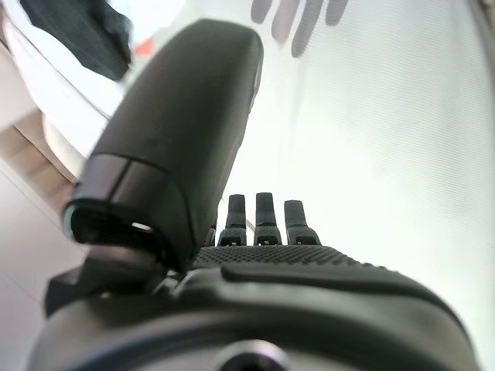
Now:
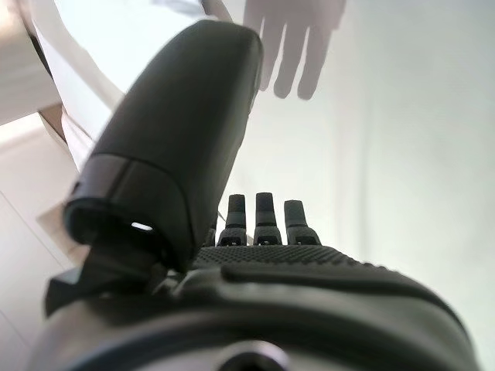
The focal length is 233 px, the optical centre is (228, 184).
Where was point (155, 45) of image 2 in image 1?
out of view
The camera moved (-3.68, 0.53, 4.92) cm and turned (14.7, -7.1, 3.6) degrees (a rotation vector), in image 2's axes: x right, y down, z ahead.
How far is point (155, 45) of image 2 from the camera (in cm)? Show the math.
Same point in image 1: out of view, so can't triangulate
Estimated depth ≈ 34.1 cm
